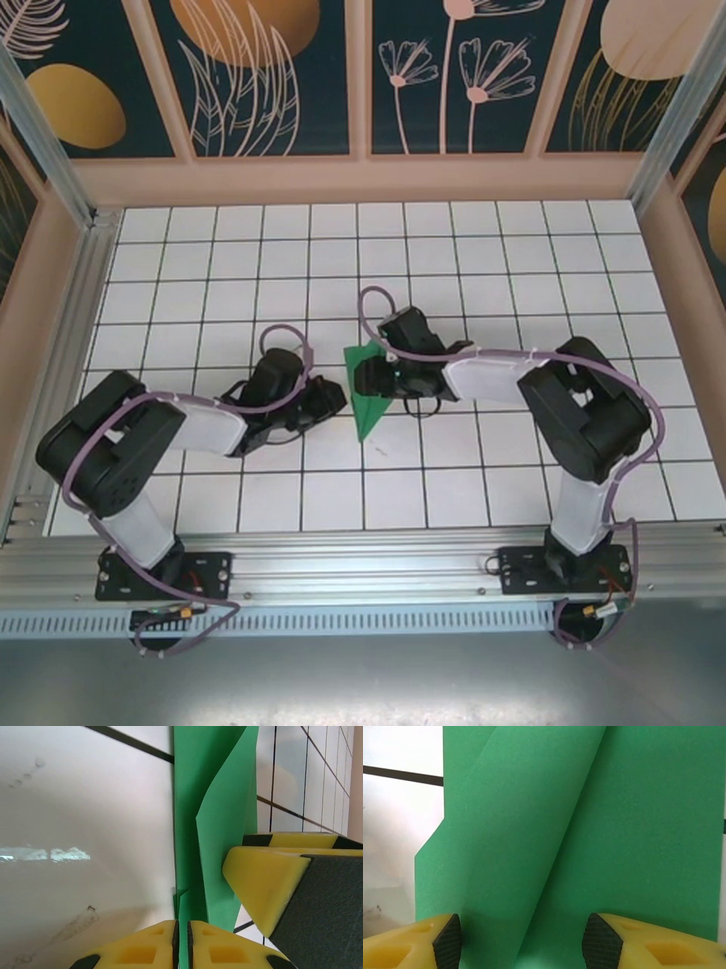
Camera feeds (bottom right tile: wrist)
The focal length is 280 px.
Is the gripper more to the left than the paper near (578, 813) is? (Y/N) Y
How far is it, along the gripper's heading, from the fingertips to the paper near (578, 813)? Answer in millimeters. about 12 millimeters
